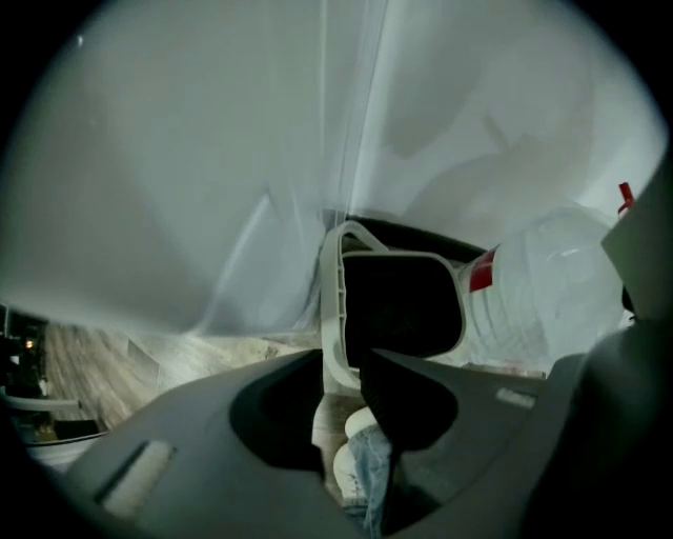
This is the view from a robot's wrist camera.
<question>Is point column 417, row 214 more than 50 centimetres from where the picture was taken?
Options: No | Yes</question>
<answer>No</answer>
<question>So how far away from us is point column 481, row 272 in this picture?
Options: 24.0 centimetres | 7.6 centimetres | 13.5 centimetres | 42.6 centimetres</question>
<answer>24.0 centimetres</answer>
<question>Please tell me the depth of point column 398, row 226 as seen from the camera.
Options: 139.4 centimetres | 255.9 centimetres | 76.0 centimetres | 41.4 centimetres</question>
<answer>41.4 centimetres</answer>
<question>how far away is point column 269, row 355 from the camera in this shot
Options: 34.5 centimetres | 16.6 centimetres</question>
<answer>34.5 centimetres</answer>
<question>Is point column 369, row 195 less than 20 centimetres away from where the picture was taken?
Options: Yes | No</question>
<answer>No</answer>
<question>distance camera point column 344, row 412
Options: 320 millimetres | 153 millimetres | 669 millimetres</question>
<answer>320 millimetres</answer>
